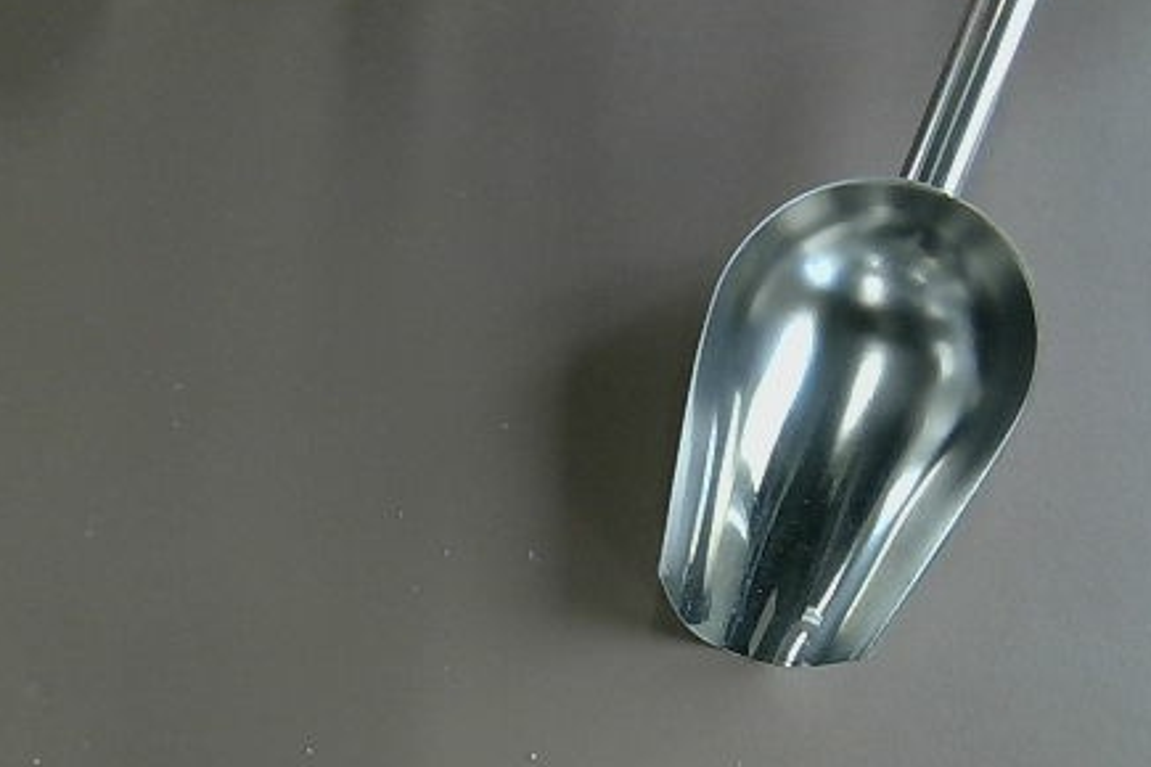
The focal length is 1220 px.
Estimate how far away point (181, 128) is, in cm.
40.2
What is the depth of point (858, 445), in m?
0.38
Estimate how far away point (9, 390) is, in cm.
39.4
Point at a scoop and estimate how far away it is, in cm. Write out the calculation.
Pixel: (869, 337)
Edge pixels: (736, 249), (1037, 324)
Span in the image = √((1037 - 736)² + (324 - 249)²) = 310 px
Actual span ≈ 9.1 cm
Depth = focal length · actual span / span in the image = 1220 · 9.1 / 310 = 35.8 cm
